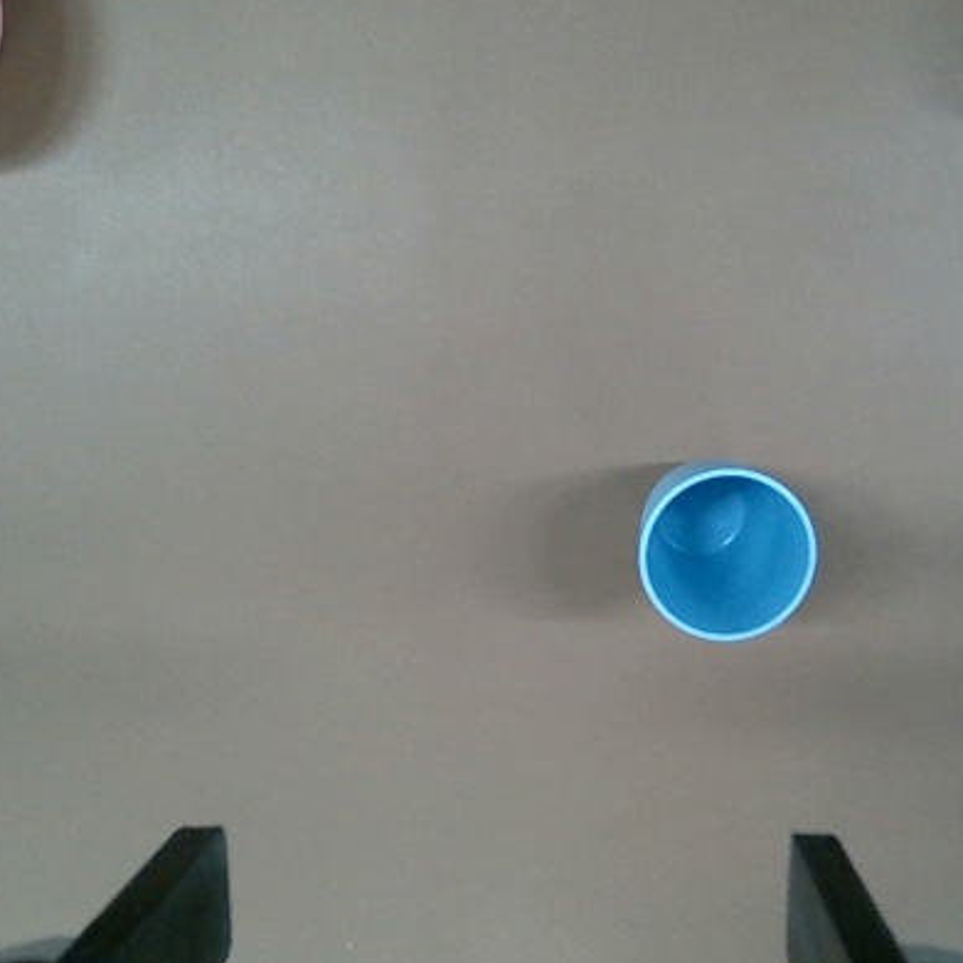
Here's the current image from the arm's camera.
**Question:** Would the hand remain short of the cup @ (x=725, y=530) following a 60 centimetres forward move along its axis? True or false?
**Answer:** false

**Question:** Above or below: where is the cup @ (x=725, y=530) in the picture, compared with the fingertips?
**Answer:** above

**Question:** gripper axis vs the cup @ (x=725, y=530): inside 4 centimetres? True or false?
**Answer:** false

